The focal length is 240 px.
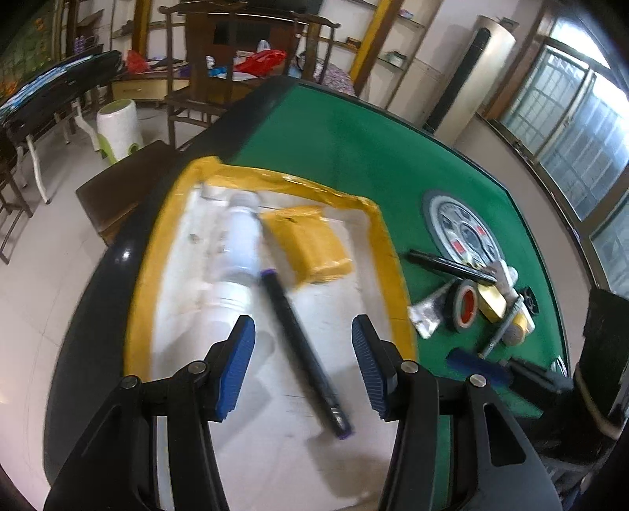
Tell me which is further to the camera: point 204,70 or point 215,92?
point 215,92

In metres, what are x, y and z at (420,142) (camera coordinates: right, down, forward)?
(0.299, -0.296, 0.514)

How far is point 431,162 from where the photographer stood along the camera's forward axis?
46.2 cm

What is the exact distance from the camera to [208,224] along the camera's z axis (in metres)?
0.199

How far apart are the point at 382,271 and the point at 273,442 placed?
6.61 inches

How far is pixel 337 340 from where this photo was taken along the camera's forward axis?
7.30 inches

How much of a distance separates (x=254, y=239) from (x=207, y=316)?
68 millimetres

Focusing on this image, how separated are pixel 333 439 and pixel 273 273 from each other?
0.445 ft

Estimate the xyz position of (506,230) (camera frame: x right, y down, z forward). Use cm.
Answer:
(48.9, -6.7, 42.7)

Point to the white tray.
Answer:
(393, 252)

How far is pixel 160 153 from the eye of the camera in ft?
2.069

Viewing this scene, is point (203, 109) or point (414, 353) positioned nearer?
point (414, 353)

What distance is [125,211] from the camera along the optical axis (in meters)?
0.492

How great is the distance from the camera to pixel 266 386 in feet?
0.495

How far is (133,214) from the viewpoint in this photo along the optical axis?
0.640 ft

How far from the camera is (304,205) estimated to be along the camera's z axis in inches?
8.79

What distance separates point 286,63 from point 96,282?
1.365 meters

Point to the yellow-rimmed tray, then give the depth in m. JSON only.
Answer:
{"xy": [393, 275], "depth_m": 0.200}

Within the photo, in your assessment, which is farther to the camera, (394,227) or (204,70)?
(204,70)

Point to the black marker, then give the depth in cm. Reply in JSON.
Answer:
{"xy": [303, 354], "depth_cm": 16.3}
